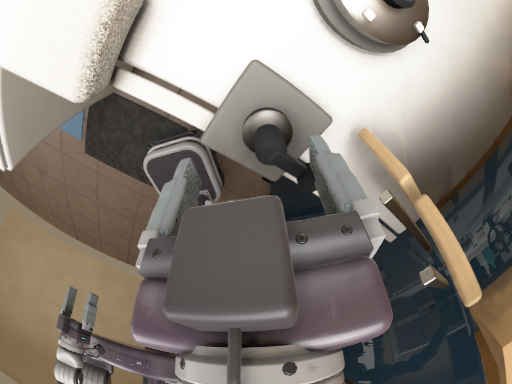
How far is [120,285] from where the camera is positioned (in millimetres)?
2440

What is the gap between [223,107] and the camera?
17.9 centimetres

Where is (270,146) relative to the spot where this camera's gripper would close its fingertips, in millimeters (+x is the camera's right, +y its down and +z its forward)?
(16, -11, -2)

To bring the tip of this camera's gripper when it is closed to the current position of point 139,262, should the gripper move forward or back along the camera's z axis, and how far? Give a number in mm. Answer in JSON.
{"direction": "back", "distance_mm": 73}

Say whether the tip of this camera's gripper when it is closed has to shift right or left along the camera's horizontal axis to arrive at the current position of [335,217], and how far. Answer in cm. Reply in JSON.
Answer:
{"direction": "right", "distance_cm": 3.5}

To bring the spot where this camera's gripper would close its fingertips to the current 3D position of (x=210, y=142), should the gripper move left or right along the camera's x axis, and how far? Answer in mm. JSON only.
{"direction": "left", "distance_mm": 46}

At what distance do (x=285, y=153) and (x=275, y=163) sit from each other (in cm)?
1.2

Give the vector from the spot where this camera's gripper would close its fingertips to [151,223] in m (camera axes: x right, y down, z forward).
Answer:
(-0.057, 0.045, -0.054)

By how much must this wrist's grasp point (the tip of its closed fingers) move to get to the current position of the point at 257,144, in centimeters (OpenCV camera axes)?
(0.5, -1.4, 0.4)

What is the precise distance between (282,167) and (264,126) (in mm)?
43

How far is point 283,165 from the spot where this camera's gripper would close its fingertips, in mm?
30

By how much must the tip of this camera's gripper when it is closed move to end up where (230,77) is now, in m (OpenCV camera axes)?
(-0.022, -0.089, 0.015)

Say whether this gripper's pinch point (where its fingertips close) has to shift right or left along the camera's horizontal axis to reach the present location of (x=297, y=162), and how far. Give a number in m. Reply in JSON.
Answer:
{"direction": "right", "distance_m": 0.040}

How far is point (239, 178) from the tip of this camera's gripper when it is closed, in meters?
1.229

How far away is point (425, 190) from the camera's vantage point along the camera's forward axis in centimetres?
29.3

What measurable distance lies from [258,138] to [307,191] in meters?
0.068

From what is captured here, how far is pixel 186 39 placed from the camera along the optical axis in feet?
0.456

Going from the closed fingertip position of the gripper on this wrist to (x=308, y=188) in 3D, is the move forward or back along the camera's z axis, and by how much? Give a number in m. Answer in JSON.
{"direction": "forward", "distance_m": 0.022}

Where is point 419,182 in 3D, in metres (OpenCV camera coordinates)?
(0.310, -0.018, 0.277)

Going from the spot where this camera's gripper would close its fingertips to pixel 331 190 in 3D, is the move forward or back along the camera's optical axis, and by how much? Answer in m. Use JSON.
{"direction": "back", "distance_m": 0.057}
